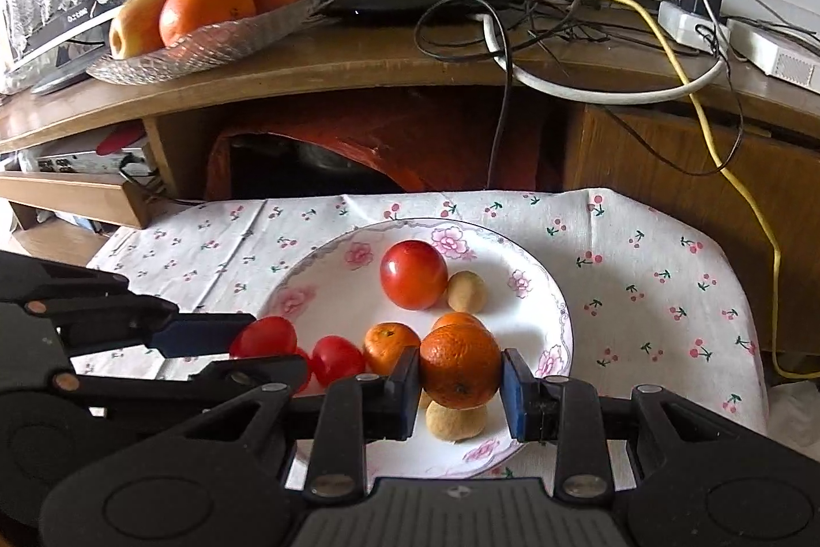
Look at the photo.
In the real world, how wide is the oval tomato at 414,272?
My estimate is 4 cm.
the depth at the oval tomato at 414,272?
Somewhere near 25 cm.
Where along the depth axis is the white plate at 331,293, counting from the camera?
28 cm.
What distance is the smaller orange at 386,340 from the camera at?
Close to 23 cm.
